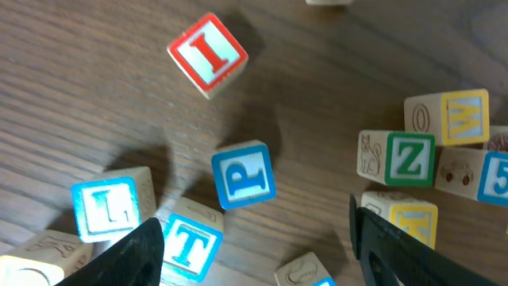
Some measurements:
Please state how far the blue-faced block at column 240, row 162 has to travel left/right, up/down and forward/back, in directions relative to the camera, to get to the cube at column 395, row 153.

right by 8.5 centimetres / up by 0.4 centimetres / forward by 1.0 centimetres

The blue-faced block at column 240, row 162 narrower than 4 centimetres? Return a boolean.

true

